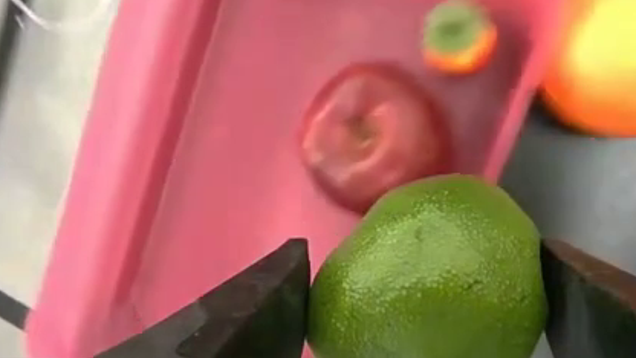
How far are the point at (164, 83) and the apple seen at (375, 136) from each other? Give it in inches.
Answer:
5.4 inches
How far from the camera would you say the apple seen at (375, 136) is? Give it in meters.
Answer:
0.190 meters
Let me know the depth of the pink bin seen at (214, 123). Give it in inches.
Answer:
11.7 inches
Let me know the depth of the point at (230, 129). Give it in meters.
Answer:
0.293 meters
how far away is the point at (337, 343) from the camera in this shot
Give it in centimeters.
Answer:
9.5 centimeters
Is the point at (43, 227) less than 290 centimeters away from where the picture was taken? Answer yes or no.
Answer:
Yes
